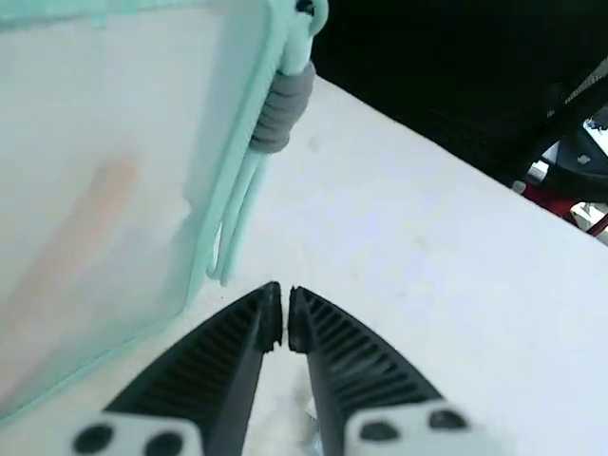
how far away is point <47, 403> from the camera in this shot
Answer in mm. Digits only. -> 207
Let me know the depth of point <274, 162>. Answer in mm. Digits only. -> 363
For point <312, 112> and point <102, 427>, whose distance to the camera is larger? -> point <312, 112>
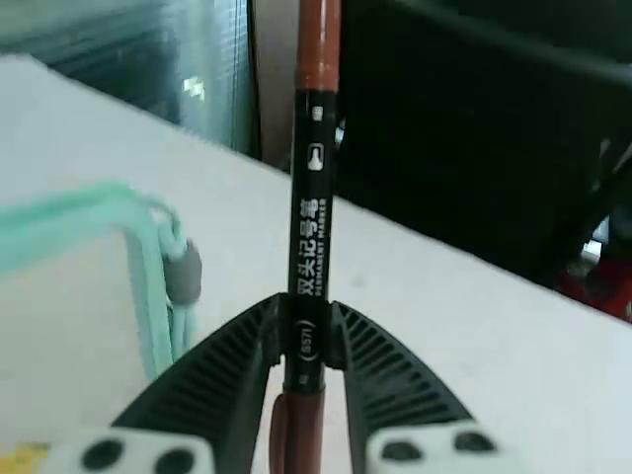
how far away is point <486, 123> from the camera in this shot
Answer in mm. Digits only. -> 588
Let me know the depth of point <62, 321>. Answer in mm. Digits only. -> 362
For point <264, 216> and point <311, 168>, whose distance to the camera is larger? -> point <264, 216>
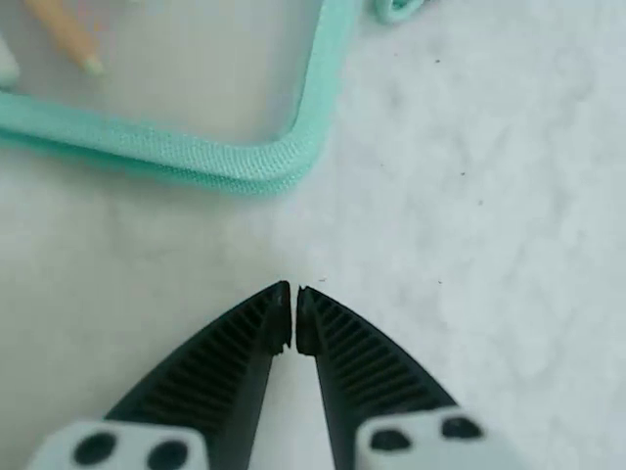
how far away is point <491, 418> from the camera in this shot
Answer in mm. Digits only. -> 165
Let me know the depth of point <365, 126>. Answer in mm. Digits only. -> 177
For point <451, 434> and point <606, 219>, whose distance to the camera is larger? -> point <606, 219>
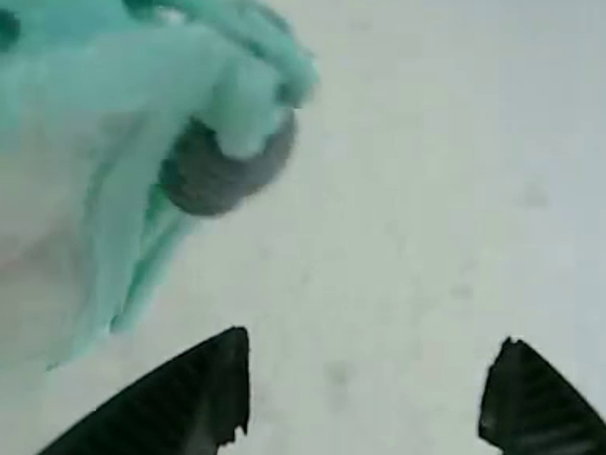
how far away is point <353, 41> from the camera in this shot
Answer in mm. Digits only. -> 303
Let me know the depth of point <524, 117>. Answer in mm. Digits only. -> 317
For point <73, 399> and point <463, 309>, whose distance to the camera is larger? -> point <463, 309>
